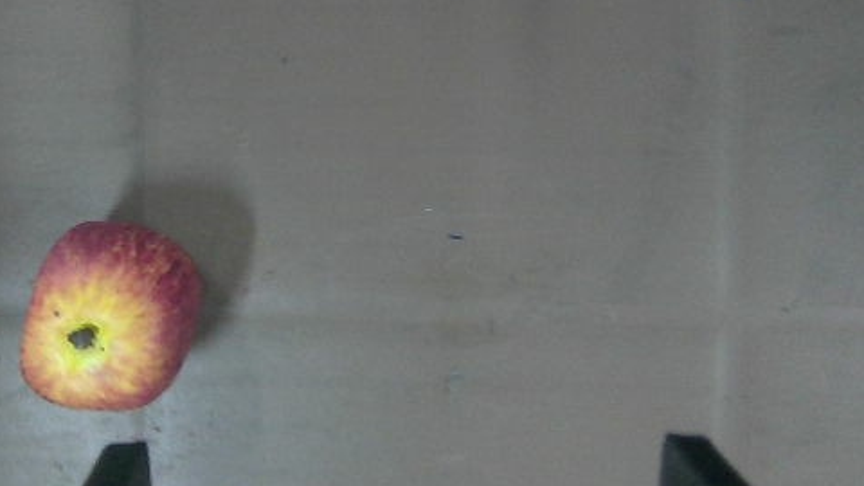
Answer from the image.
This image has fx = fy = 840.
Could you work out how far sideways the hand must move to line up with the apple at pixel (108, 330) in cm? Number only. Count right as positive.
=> -9.4
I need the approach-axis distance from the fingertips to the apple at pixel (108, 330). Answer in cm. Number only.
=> 13.1
